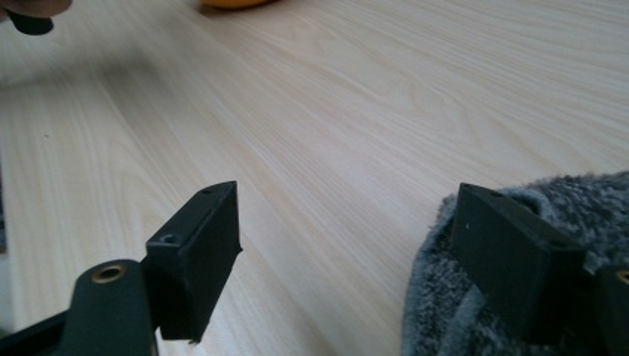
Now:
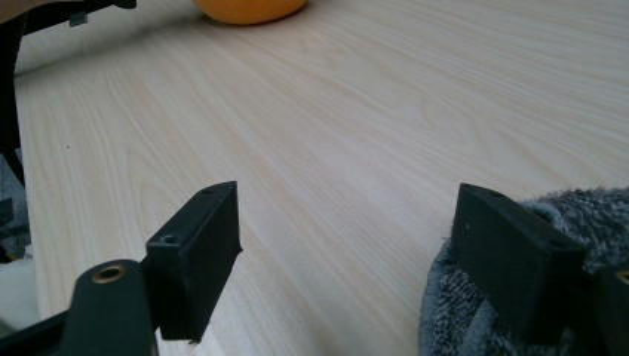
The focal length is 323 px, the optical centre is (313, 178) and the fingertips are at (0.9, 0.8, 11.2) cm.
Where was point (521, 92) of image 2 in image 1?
[512, 78]
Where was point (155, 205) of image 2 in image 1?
[135, 195]
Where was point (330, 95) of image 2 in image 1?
[317, 82]
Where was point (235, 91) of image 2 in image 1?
[220, 78]
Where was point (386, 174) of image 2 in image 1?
[373, 162]
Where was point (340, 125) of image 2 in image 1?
[327, 112]
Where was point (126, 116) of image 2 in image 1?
[108, 103]
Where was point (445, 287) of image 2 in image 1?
[430, 276]
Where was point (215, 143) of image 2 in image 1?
[199, 131]
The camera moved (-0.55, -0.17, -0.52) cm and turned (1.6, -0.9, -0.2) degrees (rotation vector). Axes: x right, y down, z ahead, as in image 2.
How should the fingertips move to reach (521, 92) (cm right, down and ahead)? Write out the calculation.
In image 1: (512, 78)
Lens distortion: small
Without the rotation = (512, 78) rotated by (-1.6, 0.9, 0.2) degrees = (518, 88)
Disparity in y = 88 − 92 = -4 px, too small to triangulate
Depth by eye ≈ 21.3 cm
Right of the camera ≈ 13.9 cm
Down from the camera ≈ -5.8 cm
From the fingertips = (right, down, depth) − fingertips = (13.9, -5.8, 21.3) − (0.9, 0.8, 11.2) = (13.0, -6.6, 10.1) cm
Between the fingers? no
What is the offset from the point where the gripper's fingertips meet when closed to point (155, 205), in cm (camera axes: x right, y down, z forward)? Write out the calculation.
In image 1: (135, 195)
Lens distortion: small
Without the rotation = (135, 195) rotated by (-1.6, 0.9, 0.2) degrees = (141, 203)
Disparity in x = 141 − 155 = -14 px
Pixels from centre = 141 − 313 = -172 px
Depth = (focal length × move right − pixels from centre × move ahead) ÷ disparity = (323 × (-0.55) − (-172) × (-0.52)) ÷ (-14) = (-177.65 − 89.44) ÷ (-14) = -267.09 ÷ (-14) = 19.1 cm
Right of the camera = (x − centre x) × depth ÷ focal length = (155 − 313) × 19.1 ÷ 323 = -9.3 cm
Down from the camera = (y − centre y) × depth ÷ focal length = (205 − 178) × 19.1 ÷ 323 = 1.6 cm
From the fingertips = (right, down, depth) − fingertips = (-9.3, 1.6, 19.1) − (0.9, 0.8, 11.2) = (-10.2, 0.8, 7.9) cm
Between the fingers? no
